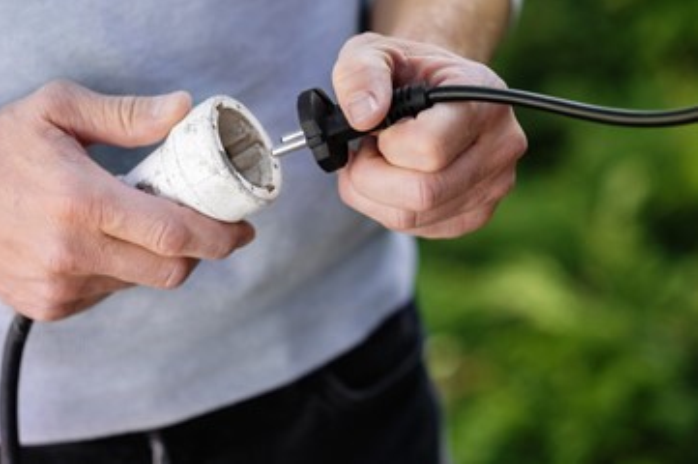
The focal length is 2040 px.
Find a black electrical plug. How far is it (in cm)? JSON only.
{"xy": [337, 126], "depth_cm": 83.6}
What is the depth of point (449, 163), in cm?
85.2
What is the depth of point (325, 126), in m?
0.836
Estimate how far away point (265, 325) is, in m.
0.984
